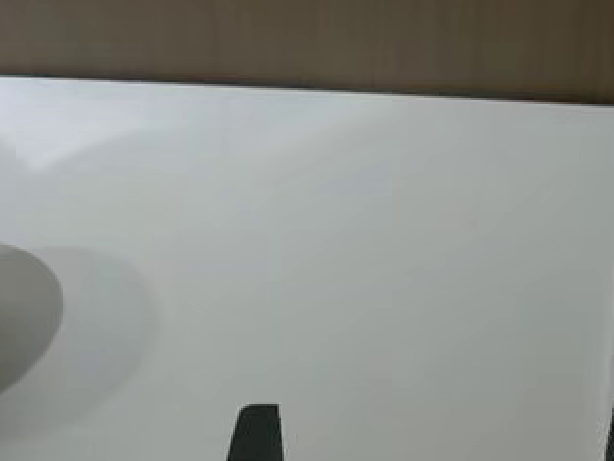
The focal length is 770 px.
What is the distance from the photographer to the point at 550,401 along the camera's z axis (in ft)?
0.874

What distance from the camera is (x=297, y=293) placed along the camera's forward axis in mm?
311

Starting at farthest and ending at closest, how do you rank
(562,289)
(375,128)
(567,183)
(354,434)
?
(375,128), (567,183), (562,289), (354,434)

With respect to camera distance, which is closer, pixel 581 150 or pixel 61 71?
pixel 581 150

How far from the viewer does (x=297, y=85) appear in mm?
412

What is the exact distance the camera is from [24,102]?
417 millimetres

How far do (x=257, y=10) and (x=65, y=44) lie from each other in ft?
0.337

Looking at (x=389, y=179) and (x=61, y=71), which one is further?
(x=61, y=71)

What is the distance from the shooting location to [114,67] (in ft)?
1.387

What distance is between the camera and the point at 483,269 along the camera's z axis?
0.319 m

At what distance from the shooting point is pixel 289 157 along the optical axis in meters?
0.375

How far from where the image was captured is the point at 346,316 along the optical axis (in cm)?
30.3

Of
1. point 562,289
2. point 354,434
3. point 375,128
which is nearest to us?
point 354,434

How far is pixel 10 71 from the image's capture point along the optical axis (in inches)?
17.07

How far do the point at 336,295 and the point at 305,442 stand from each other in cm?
7.1

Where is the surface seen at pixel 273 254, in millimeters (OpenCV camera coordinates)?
(-13, 10, 328)

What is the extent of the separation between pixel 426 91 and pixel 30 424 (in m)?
0.247

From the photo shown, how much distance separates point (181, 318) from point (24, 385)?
60 mm

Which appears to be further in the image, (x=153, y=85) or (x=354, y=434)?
(x=153, y=85)

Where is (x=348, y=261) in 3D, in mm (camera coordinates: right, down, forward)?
(18, 13, 324)

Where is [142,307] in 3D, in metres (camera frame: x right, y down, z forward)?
(-0.063, 0.030, 0.307)

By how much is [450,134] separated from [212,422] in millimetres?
193

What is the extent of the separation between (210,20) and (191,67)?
0.029 meters
